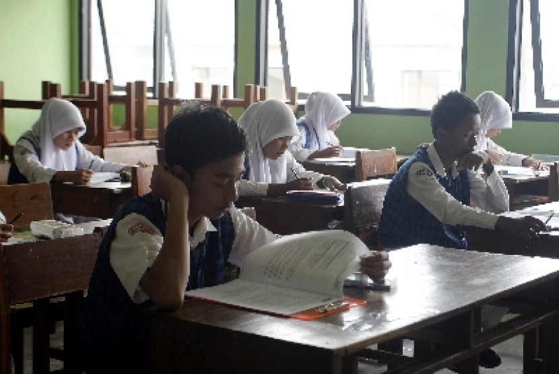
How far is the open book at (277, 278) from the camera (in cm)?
176.7
